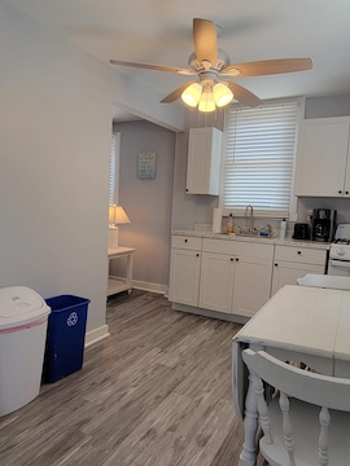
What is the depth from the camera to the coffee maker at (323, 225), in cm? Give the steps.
Edge pixels: (323, 208), (323, 242)
Actual size across the line of sight ≈ 36.8 cm
Apparent size = 242 - 208 = 34 px
Focal length ≈ 340 px
Depth = focal length · actual size / apparent size = 340 · 36.8 / 34 = 368.0 cm
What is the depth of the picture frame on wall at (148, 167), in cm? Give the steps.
Edge pixels: (146, 151), (146, 179)
Actual size across the line of sight ≈ 40.6 cm
Apparent size = 179 - 151 = 28 px
Depth = focal length · actual size / apparent size = 340 · 40.6 / 28 = 493.0 cm
